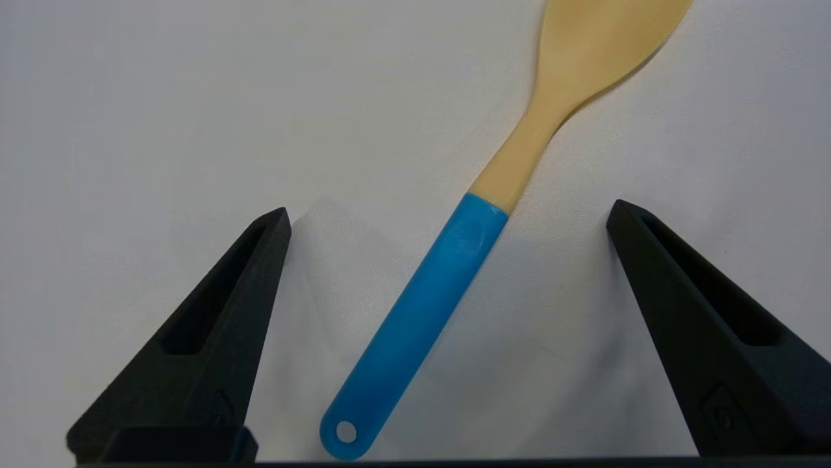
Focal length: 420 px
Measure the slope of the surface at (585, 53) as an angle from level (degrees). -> Approximately 4 degrees
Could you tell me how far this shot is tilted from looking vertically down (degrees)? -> Approximately 11 degrees
